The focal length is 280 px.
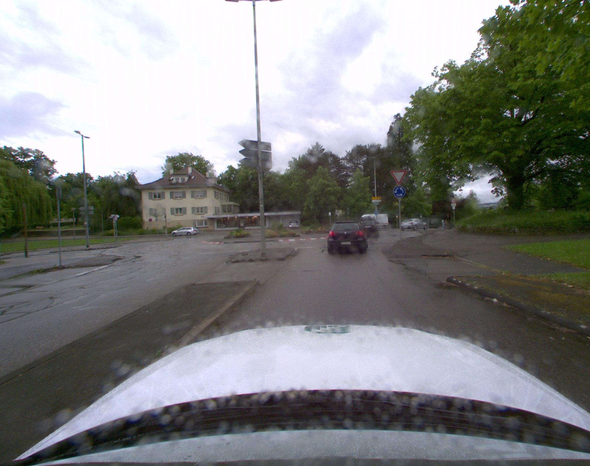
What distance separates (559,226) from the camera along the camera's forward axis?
533 inches

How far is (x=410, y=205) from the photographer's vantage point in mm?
58173

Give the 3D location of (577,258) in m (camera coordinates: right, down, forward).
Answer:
(8.08, 0.73, 7.36)

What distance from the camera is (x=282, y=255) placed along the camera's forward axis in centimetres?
1154

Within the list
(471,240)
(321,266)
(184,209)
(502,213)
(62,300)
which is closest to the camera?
(62,300)

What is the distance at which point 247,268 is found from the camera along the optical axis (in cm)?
947

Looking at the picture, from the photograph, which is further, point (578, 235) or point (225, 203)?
point (225, 203)

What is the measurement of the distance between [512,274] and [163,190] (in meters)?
60.9

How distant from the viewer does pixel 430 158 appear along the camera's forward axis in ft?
75.8

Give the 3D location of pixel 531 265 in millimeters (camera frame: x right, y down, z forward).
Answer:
(6738, 922, 7445)

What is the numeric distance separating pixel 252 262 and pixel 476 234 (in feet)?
47.0

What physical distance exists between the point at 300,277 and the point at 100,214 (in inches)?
2454

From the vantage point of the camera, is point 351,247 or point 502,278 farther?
point 351,247

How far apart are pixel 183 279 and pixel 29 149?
86697 millimetres

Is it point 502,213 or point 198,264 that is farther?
point 502,213

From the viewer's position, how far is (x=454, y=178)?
19704 millimetres

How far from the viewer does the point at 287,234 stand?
24.9 meters

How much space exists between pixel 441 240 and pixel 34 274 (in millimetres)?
18575

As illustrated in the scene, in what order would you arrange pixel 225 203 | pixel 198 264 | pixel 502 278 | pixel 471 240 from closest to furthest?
pixel 502 278
pixel 198 264
pixel 471 240
pixel 225 203

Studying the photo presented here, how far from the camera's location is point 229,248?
17622mm

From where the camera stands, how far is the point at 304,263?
10.2m

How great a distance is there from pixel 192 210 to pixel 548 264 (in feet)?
190

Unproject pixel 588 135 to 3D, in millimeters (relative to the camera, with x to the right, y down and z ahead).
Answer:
(19236, -6290, 16316)
